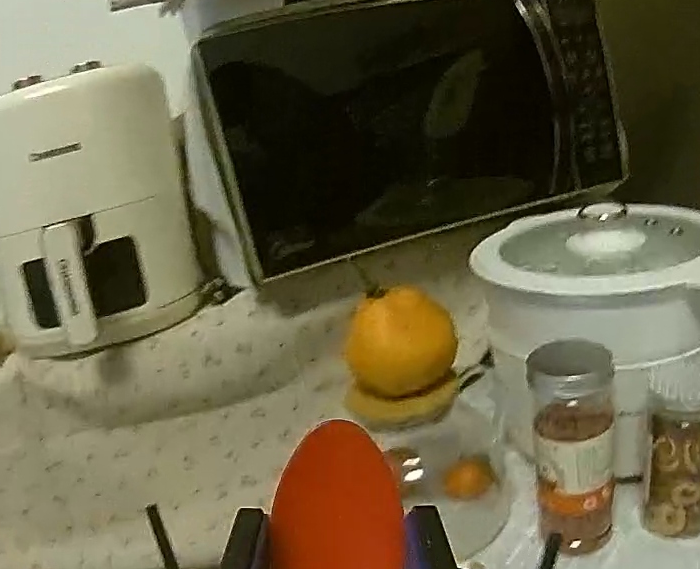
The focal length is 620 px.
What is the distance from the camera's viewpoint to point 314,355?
0.66 m

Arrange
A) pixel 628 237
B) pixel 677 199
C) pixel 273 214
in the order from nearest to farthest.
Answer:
pixel 628 237 < pixel 273 214 < pixel 677 199

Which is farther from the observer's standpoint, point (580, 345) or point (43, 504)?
point (43, 504)

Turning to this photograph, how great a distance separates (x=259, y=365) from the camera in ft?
2.08

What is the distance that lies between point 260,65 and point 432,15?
0.18 metres

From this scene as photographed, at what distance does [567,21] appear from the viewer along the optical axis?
0.61 meters

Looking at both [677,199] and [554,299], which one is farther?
[677,199]

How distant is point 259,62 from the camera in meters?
0.54

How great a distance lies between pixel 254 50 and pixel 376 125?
0.14 meters

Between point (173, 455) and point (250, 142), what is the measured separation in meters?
0.34

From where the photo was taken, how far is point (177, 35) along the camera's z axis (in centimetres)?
79.1

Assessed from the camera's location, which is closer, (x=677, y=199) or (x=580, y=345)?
(x=580, y=345)

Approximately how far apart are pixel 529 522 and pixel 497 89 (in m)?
0.42

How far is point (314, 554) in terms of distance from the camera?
0.364ft

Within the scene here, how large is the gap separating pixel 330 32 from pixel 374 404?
347 mm

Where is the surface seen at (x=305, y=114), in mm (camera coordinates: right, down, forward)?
(-41, -159, 560)

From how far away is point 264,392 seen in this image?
0.65 m

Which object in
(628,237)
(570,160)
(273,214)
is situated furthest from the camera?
(570,160)

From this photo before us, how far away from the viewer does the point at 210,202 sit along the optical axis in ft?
2.05

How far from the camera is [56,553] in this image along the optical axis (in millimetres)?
583

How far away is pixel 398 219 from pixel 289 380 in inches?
8.21

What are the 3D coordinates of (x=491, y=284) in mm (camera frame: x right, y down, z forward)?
(108, -1, 464)

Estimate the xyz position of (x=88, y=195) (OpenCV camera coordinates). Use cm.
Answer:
(-25.7, -9.4, 57.0)
